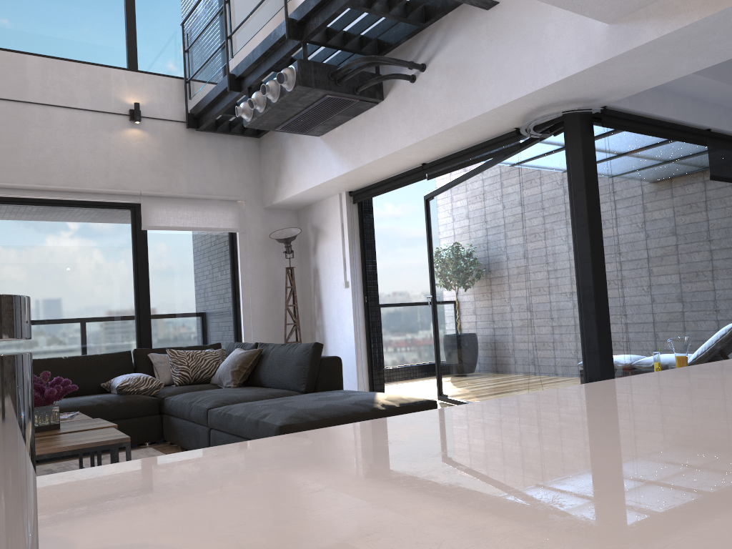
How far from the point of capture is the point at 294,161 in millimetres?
6027

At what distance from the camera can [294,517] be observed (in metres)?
0.37

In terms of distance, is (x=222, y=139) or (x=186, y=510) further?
(x=222, y=139)

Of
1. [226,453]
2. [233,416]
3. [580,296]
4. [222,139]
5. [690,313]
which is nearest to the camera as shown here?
[226,453]

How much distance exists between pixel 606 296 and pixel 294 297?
341 centimetres

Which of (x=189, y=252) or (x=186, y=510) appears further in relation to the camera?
(x=189, y=252)

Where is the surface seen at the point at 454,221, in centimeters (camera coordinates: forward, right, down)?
(577, 81, -57)

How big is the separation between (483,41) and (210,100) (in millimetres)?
2861

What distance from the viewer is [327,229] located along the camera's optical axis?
6.31 metres

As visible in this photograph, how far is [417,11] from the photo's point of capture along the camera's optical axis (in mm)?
4273

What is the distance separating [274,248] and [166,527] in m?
6.37

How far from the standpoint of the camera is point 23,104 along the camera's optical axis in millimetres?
5451

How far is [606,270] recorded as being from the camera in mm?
4024

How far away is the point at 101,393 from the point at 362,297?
7.92 ft

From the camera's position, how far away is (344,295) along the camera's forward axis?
608 cm

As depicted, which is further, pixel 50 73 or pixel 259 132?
pixel 259 132

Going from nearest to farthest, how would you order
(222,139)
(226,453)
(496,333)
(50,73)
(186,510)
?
1. (186,510)
2. (226,453)
3. (496,333)
4. (50,73)
5. (222,139)

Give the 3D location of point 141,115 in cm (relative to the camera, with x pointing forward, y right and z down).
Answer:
(600, -213, -160)

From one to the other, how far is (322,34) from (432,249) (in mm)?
2487

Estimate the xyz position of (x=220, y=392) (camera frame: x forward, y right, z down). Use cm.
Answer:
(444, -102, 76)

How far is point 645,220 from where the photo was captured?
431 cm

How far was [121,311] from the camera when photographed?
5.84 m

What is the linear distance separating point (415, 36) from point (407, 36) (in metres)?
0.06
